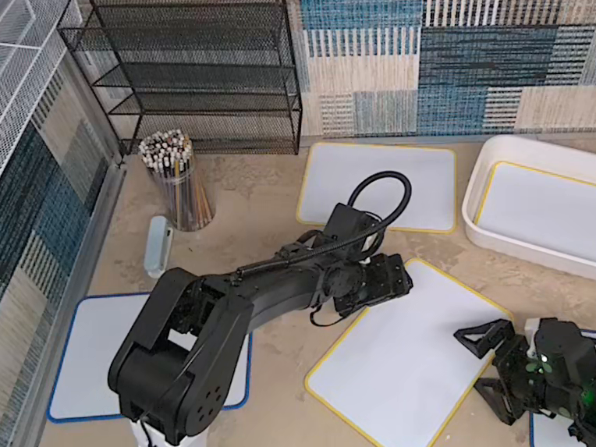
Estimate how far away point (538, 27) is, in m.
1.08
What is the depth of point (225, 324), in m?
0.52
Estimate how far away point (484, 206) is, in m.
1.11
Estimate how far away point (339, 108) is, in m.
1.21
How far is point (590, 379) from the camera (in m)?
0.69
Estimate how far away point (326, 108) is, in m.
1.21
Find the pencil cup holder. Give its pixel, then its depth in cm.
(167, 154), 95.9 cm
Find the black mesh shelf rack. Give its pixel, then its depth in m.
(208, 58), 1.115 m
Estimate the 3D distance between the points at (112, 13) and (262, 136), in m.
0.37
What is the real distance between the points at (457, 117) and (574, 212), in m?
0.31
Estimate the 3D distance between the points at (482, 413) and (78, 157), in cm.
87.6
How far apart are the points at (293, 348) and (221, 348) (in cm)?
44.2
